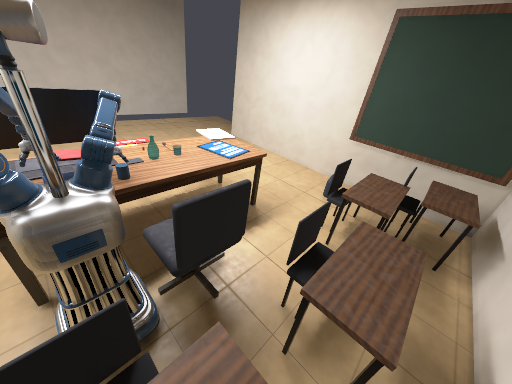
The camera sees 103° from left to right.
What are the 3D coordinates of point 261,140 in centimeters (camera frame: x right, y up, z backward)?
(13.2, 123.8, -494.2)

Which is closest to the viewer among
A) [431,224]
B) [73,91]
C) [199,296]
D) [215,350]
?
[215,350]

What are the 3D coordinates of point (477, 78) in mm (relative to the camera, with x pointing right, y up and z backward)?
(2559, 1311, -2375)

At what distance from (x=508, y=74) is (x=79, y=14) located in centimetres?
745.5

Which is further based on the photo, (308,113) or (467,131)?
(308,113)

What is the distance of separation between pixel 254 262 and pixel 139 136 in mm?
4085

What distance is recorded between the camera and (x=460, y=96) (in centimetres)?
250.6

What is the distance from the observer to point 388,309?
3.275 feet

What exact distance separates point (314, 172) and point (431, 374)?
3.160 m

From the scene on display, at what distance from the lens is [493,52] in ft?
7.370

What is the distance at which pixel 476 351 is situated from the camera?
1.499 m

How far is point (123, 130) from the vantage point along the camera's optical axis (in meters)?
4.730

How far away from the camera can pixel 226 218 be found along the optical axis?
1.248 metres

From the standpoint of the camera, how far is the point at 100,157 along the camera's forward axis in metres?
0.904

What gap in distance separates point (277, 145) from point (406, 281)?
3.841 m

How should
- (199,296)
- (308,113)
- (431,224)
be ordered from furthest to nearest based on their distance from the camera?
(308,113) → (431,224) → (199,296)

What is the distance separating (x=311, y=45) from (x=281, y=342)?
4.220 m

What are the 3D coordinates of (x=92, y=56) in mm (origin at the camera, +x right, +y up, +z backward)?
(-3924, 3252, -4933)

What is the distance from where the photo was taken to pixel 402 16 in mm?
2650

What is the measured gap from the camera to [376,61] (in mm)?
2988

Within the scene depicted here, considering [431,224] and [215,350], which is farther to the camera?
[431,224]

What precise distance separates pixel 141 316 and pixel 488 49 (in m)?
4.126

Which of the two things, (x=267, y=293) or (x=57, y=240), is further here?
(x=267, y=293)
